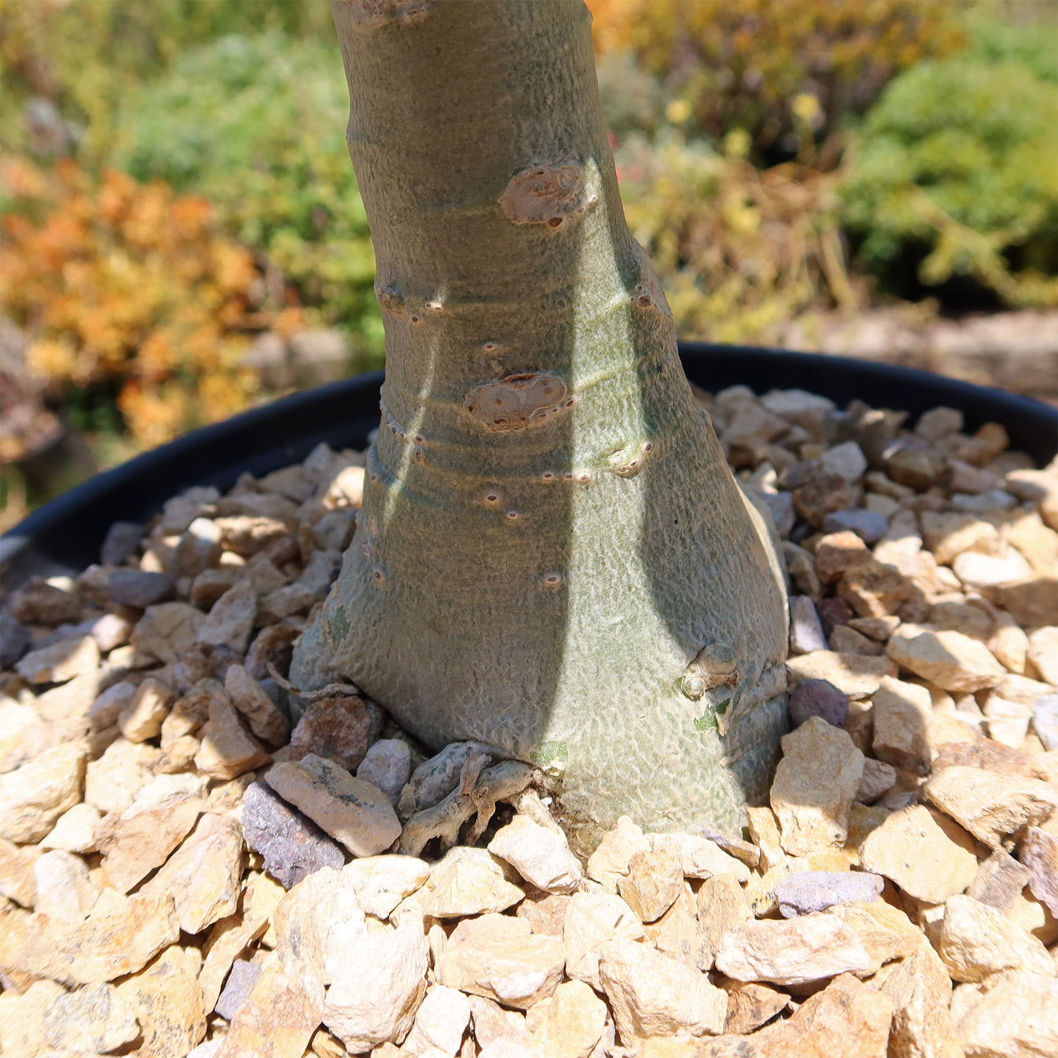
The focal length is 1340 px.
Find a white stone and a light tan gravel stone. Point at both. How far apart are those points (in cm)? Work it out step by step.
White stone: at (378, 986), depth ~ 16.0 cm
Light tan gravel stone: at (791, 950), depth ~ 16.0 cm
Gap across the image ~ 4.9 cm
Depth gap = 16.0 - 16.0 = 0.0 cm
Straight-line distance = sqrt(gap across the image**2 + depth gap**2) = sqrt(4.9**2 + 0.0**2) = 4.9 cm
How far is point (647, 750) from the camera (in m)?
0.176
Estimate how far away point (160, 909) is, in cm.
17.1
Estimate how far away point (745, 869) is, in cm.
17.8
